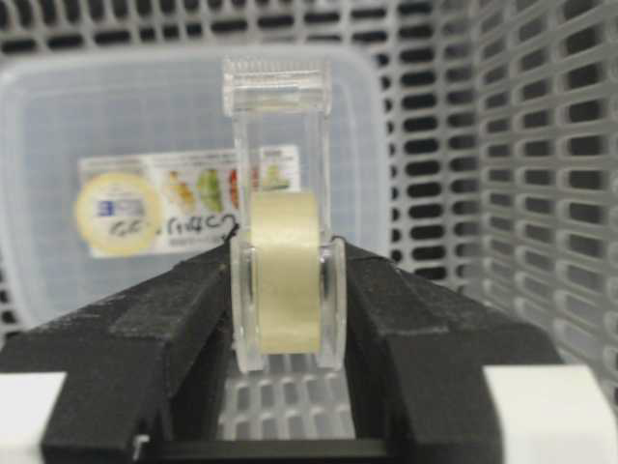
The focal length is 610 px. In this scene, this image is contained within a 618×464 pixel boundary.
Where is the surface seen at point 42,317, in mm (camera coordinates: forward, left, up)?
(339, 141, -49)

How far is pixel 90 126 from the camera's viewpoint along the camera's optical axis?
319 mm

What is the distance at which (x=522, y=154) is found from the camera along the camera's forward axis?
351mm

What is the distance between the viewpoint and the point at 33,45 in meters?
0.394

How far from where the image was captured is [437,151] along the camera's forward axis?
1.344 feet

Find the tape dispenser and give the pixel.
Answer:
(286, 276)

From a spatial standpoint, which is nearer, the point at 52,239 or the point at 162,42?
the point at 52,239

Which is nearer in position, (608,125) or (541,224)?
(608,125)

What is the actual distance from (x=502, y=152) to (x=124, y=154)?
8.76 inches

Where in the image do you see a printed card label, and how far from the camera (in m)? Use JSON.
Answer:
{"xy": [182, 204], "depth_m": 0.328}

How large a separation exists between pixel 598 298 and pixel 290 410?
0.187 meters

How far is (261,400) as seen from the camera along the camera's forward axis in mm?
389

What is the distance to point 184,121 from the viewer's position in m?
0.322

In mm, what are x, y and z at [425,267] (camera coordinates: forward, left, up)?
(422, -88, -27)

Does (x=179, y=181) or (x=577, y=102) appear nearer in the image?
(x=577, y=102)

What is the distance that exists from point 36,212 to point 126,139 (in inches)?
2.43

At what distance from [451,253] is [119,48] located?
10.09 inches

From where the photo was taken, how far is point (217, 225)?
33.1cm

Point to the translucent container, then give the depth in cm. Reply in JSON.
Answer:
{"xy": [59, 146], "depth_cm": 32.0}

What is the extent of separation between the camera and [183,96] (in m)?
0.320
